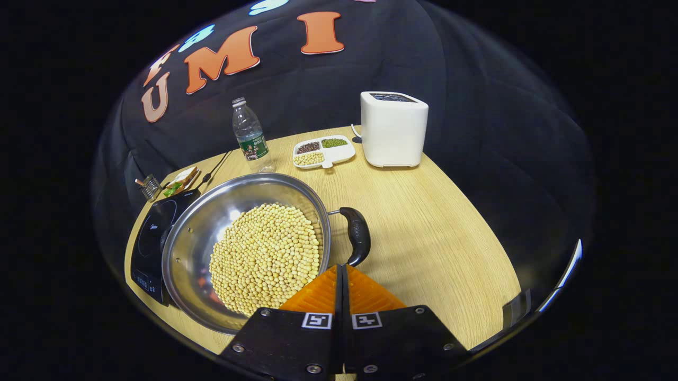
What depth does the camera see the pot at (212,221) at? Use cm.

24.2 cm

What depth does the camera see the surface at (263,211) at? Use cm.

26.8 cm

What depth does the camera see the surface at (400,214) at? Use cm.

25.5 cm

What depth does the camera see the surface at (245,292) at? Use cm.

16.4 cm

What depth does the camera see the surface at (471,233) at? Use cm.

20.2 cm

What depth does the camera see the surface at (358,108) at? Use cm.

60.4 cm

